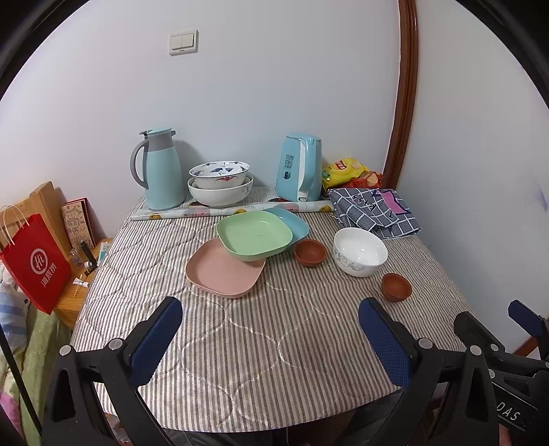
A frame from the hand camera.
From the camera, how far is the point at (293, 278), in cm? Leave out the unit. 40.9
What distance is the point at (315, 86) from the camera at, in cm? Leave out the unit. 55.5
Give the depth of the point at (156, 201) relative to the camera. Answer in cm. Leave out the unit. 55.3
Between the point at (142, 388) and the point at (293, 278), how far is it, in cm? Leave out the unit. 34.0
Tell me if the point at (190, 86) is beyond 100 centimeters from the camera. nope
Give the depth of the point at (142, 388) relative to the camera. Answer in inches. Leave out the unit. 8.1
